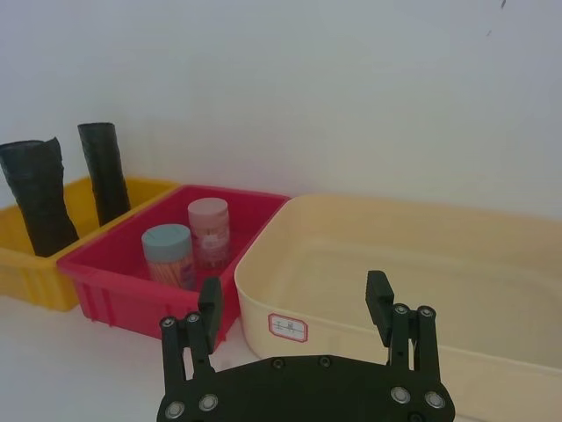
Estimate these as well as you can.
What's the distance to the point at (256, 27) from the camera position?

17.1in

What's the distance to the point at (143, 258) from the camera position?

17.4in

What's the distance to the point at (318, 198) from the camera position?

18.7in

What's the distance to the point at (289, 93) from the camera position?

17.9in

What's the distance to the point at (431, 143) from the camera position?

16.6in

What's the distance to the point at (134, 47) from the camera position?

19.6in

